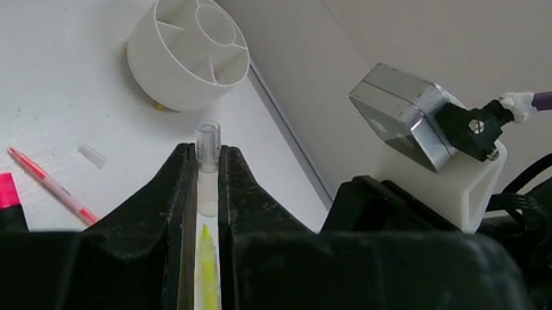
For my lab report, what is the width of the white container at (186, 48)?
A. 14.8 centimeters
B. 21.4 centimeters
A
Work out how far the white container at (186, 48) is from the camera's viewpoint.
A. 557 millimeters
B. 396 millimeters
A
